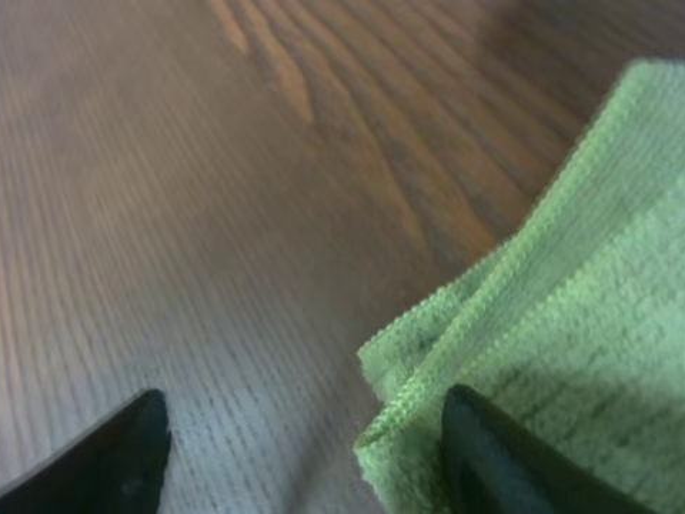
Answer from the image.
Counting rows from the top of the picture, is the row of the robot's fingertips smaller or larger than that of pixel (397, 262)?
larger
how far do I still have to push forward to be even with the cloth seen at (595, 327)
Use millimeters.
19mm
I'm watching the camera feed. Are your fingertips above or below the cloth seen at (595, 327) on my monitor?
below
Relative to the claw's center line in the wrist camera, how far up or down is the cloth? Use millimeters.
11mm up
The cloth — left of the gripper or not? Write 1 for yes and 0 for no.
0
